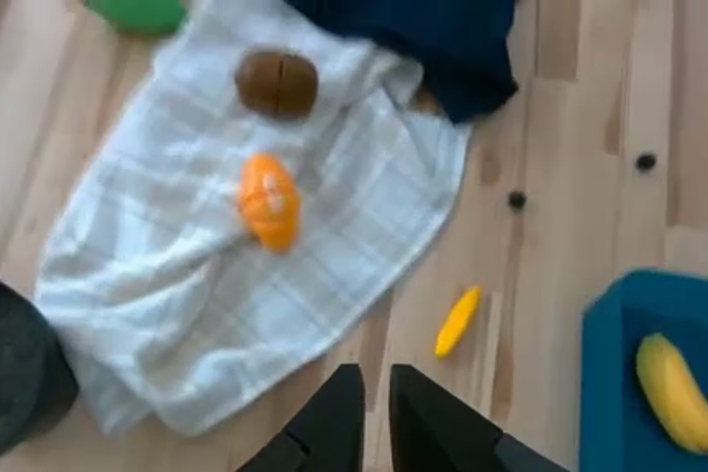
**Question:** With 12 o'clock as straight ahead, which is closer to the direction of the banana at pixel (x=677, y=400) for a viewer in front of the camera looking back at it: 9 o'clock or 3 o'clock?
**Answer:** 9 o'clock

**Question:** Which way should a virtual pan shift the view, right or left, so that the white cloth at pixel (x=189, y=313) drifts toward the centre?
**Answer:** left

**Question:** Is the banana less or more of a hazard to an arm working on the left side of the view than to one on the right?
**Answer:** less

